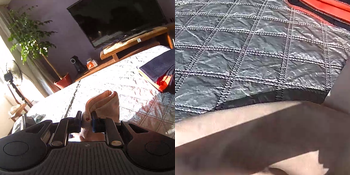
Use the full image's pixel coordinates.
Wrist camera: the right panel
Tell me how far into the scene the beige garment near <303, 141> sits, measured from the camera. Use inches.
6.0 in.
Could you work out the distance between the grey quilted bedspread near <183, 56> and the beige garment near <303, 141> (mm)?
Approximately 173 mm.
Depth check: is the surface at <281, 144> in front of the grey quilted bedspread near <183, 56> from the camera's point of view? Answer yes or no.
yes
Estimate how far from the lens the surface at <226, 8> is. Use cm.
Maybe 36.1 cm.
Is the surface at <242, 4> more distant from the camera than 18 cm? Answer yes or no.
yes
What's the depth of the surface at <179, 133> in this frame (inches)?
Maybe 5.6 in.
